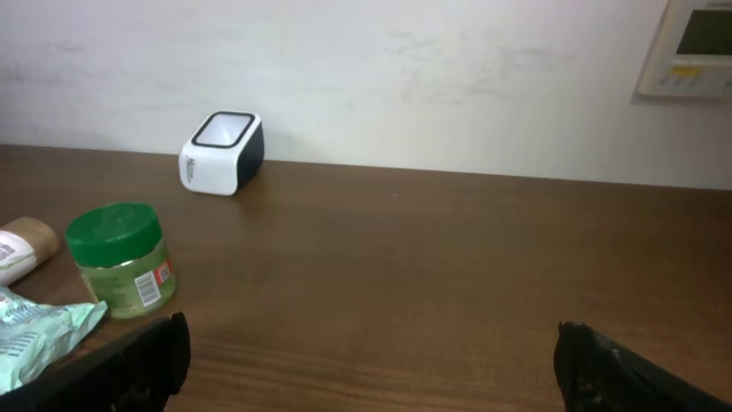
The separation between the fingertips and the green lid measures 27.9 cm.
Relative to the end effector, the printed barcode at pixel column 145, row 284 falls on the left.
To be level with the printed barcode at pixel column 145, row 284, the gripper must still advance 18.5 cm.
